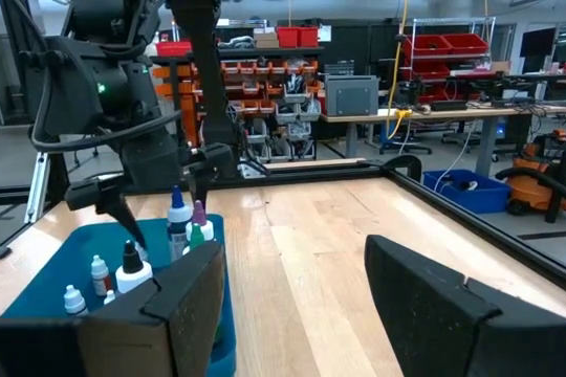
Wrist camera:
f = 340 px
Robot: what's my move to the bottle near (102, 282) in my own frame, on all axes? Tell me briefly. Roughly 19.7 cm left, 18.1 cm down and 23.2 cm forward.
How far is the fingertip position from the black cap near (132, 265)? Answer in a sentence. That's about 19.5 cm.
distance left right from fingers to the purple cap near (200, 214)? Tell me briefly. 7.3 cm left, roughly.
